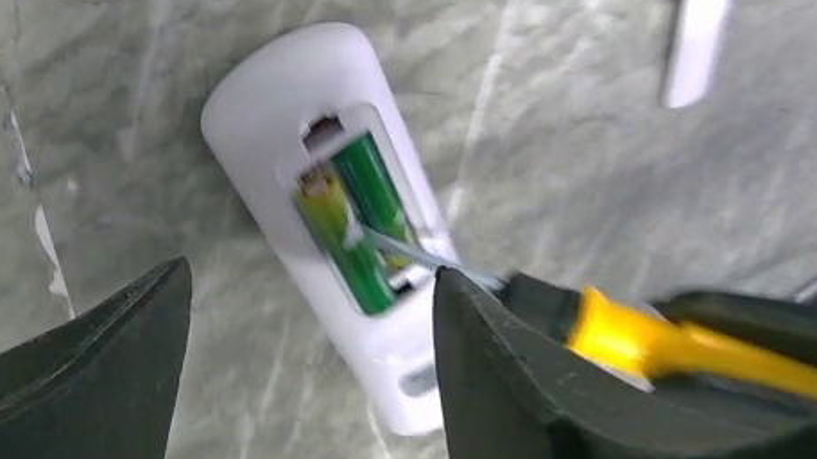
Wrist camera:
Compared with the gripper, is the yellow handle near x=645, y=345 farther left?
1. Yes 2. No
2
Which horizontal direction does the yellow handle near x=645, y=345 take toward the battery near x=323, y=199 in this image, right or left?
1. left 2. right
1
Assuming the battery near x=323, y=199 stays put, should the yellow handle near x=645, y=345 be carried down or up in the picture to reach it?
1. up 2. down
1
